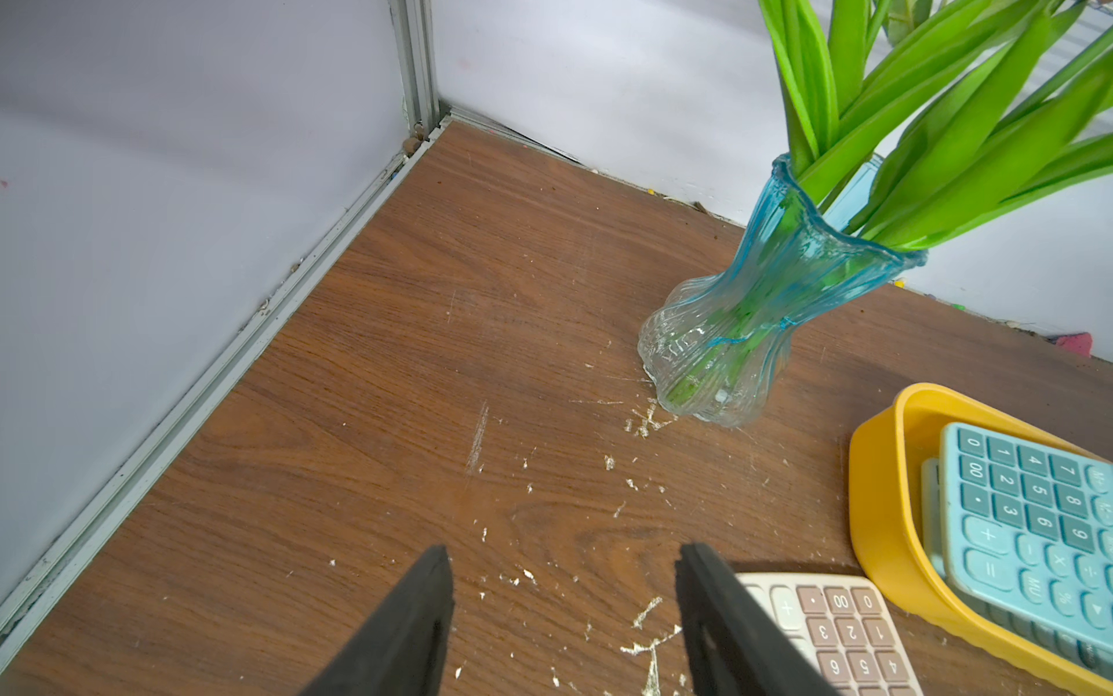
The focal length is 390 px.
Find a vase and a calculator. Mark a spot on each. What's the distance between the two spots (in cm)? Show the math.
Vase: pixel (713, 341), depth ≈ 27.7 cm
Calculator: pixel (832, 617), depth ≈ 26.3 cm
Difference across the image ≈ 19.0 cm
Depth difference = 27.7 − 26.3 = 1.4 cm
Total distance = √(difference across the image² + depth difference²) = √(19.0² + 1.4²) = 19.1 cm
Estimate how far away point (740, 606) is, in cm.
7.2
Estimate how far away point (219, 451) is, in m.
0.267
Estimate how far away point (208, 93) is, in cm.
26.4
